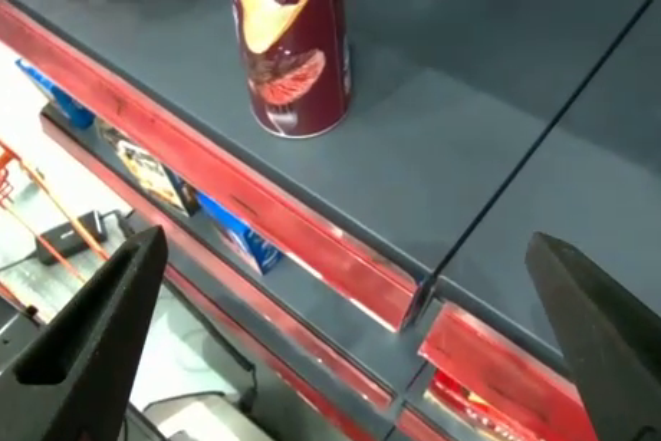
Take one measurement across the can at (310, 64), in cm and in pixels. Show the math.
Actual size ≈ 5.7 cm
Edges: (247, 71), (348, 60)
Size in pixels = √((348 − 247)² + (71 − 60)²) = 102 px
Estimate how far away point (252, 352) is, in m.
1.24
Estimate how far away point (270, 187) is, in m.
0.29
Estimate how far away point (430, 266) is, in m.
0.26
